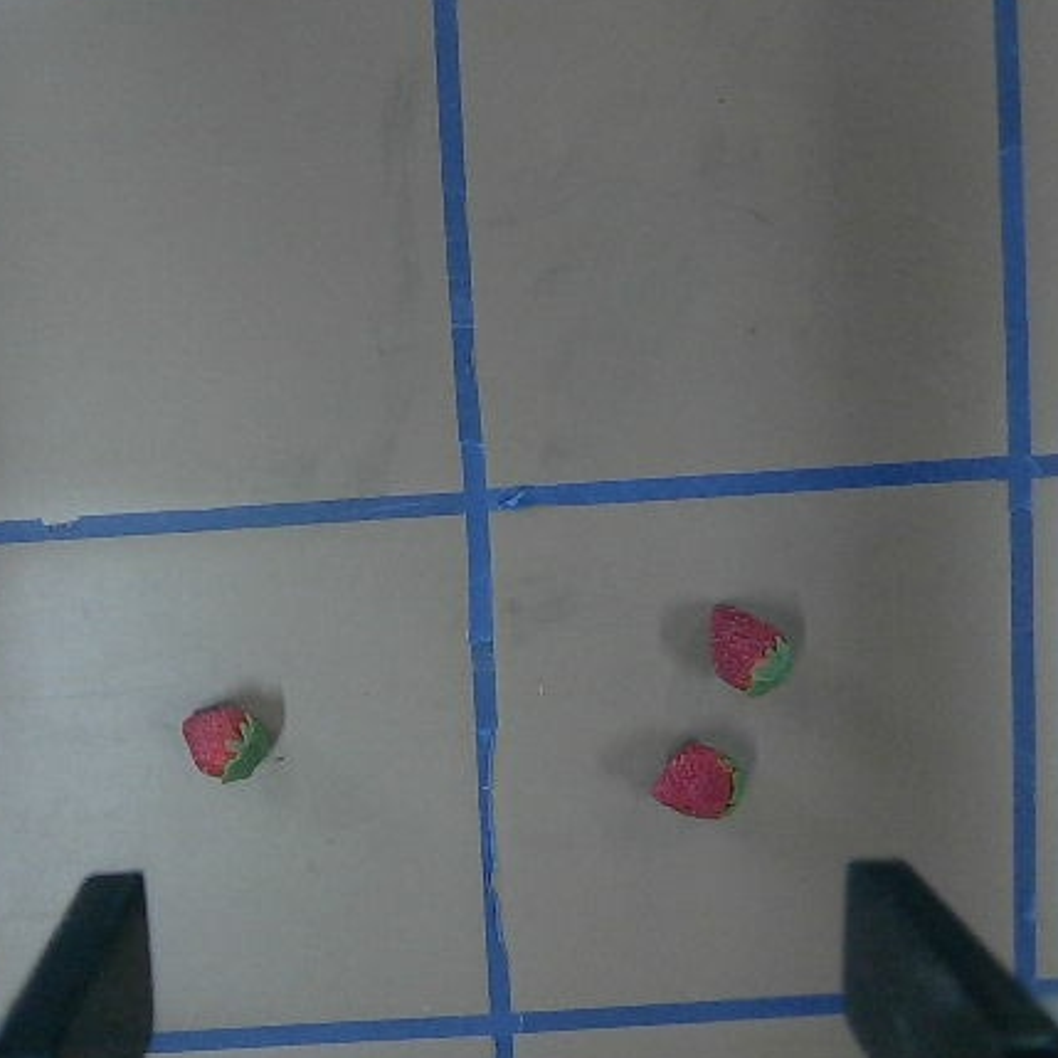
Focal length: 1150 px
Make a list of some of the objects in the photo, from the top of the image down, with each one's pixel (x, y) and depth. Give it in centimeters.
1. red strawberry: [750, 654]; 47.4 cm
2. red strawberry: [225, 741]; 48.0 cm
3. red strawberry: [699, 780]; 48.1 cm

